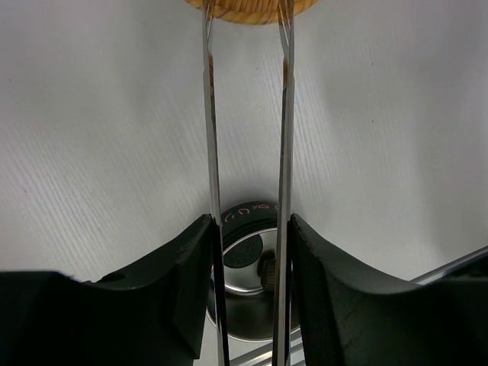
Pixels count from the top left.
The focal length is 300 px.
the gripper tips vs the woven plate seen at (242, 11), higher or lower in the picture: lower
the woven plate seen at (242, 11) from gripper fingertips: 0.166 m
